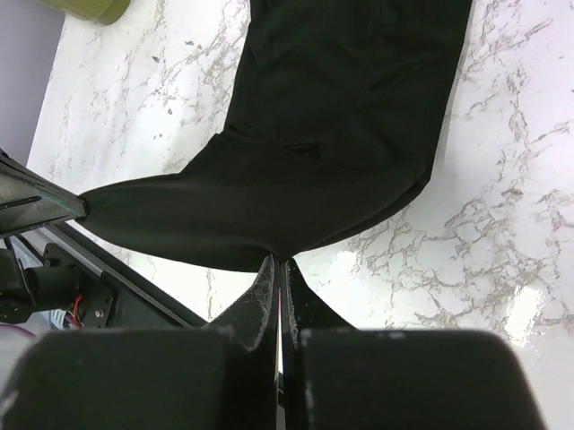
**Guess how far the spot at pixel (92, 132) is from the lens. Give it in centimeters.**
around 54.9 centimeters

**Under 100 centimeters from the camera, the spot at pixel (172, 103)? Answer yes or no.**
yes

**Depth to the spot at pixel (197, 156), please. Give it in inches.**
around 16.4 inches

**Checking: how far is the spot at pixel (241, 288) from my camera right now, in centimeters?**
around 38.0 centimeters

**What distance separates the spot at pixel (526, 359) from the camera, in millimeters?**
around 249 millimeters

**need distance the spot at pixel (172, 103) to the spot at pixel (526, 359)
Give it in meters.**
around 0.459 meters

